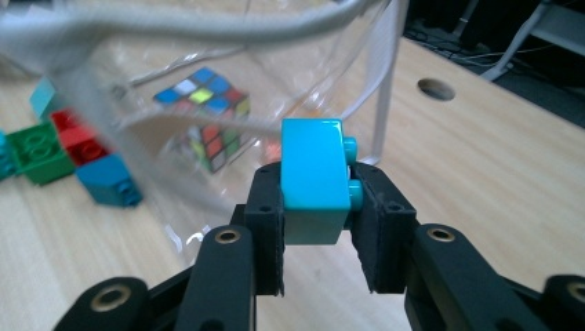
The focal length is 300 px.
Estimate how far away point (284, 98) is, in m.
0.35
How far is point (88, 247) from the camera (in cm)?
21.5
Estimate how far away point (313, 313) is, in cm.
20.2
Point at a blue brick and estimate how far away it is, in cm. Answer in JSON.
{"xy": [104, 177], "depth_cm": 21.7}
